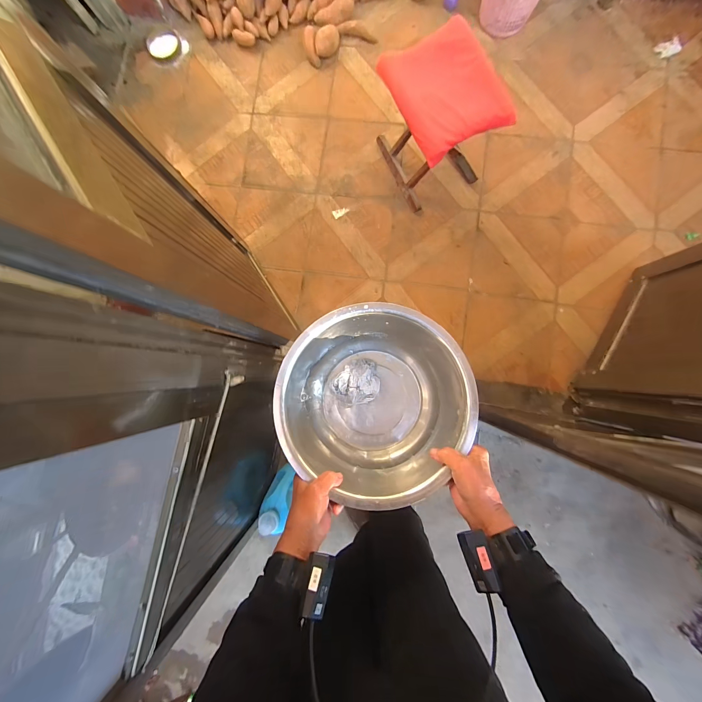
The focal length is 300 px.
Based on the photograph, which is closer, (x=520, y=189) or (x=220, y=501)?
(x=220, y=501)

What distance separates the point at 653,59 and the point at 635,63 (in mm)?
83

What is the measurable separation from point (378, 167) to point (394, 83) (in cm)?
30.5

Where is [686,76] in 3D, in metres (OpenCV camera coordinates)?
(1.191, -0.974, 1.049)

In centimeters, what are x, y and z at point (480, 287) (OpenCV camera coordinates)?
(46.9, -22.8, 107.0)

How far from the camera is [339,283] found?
3.621 feet

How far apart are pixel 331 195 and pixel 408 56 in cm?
45.5

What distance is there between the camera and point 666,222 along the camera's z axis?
1.05 meters

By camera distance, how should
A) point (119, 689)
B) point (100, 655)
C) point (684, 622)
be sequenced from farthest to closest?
point (684, 622)
point (100, 655)
point (119, 689)

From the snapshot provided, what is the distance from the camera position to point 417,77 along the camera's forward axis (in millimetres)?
785

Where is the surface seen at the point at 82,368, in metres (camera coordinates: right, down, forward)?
(-0.530, 0.034, 0.585)

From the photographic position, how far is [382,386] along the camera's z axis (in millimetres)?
626

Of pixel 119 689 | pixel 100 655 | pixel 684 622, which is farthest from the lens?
pixel 684 622

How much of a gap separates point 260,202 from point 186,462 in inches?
40.64

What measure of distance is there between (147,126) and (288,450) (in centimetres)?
145.0

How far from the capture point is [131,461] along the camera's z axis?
0.63m

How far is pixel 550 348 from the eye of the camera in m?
1.03

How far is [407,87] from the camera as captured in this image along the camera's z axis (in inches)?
31.39

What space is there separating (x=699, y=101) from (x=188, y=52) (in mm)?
1913

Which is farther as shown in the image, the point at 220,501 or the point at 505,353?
the point at 505,353

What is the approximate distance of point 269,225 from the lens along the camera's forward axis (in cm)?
114.8

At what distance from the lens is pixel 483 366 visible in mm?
1029

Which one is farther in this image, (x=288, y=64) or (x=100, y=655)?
(x=288, y=64)
